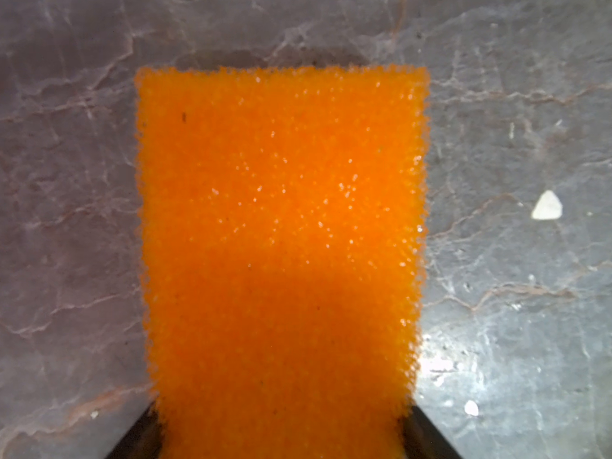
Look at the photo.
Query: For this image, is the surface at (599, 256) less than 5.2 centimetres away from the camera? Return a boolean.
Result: false
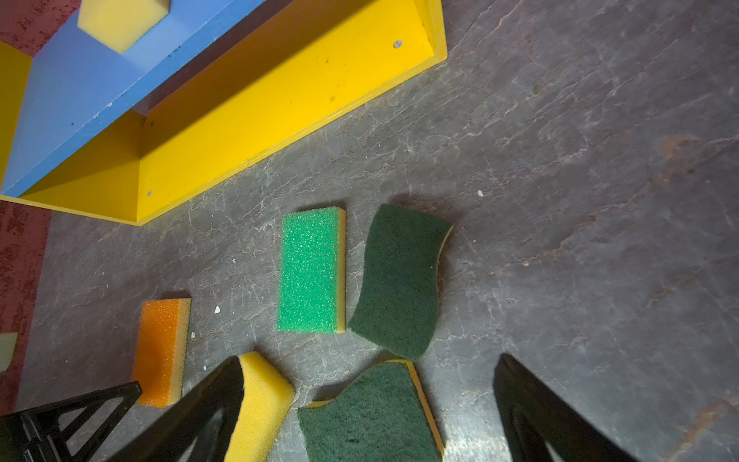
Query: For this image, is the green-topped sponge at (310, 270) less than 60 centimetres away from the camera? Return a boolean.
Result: true
